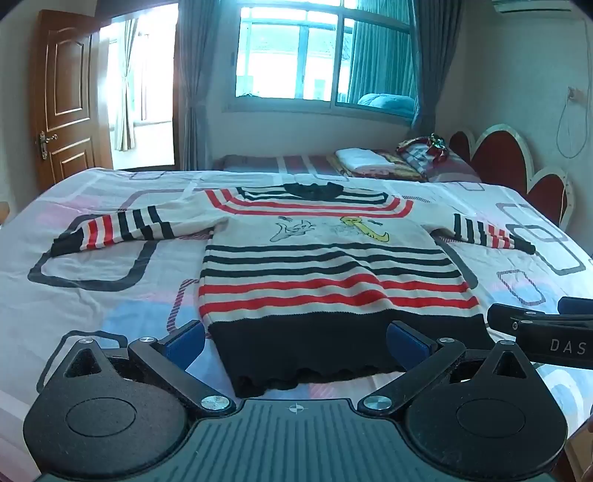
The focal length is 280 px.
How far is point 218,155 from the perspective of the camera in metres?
2.03

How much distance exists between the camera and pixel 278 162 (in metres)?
1.96

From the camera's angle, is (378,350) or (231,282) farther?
(231,282)

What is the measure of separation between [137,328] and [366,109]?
235.2cm

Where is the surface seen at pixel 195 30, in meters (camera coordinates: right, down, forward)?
(-0.714, -1.596, 1.354)

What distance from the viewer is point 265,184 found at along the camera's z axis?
720mm

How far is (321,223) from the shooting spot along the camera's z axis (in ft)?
1.83

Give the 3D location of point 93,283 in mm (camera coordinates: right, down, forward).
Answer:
(-320, 39, 347)

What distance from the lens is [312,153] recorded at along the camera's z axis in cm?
217.2

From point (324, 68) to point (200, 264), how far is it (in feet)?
7.22

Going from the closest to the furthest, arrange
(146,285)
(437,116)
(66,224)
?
(146,285) → (66,224) → (437,116)

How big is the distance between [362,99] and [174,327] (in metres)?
3.05

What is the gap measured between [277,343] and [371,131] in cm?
227.9

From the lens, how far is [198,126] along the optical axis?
5.876ft

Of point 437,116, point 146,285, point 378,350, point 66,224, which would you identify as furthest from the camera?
point 437,116

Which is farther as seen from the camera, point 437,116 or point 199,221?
point 437,116

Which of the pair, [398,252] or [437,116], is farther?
[437,116]

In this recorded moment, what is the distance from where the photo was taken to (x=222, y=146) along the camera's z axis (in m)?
2.00

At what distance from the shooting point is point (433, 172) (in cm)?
165.9

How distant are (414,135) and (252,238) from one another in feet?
7.46

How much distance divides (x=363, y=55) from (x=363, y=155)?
2.28m

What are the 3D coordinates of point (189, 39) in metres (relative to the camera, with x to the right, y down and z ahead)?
(-0.758, -1.536, 1.389)

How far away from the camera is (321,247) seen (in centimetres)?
47.8
